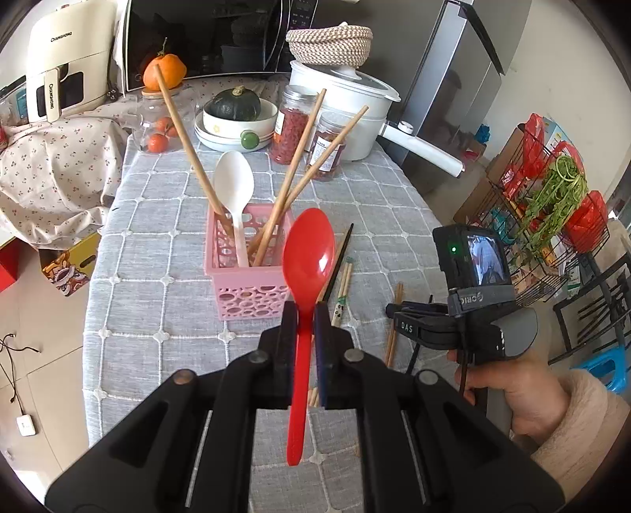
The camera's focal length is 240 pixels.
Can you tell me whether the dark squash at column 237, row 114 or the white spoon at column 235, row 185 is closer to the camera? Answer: the white spoon
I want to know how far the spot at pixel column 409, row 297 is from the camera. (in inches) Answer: approx. 12.4 inches
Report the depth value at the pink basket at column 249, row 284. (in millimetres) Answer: approx. 191 millimetres
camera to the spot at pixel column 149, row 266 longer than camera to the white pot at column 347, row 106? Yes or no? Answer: no
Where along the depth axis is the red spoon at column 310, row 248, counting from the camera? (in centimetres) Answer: approx. 13.5 centimetres
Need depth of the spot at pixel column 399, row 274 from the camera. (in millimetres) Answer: approx. 337 millimetres
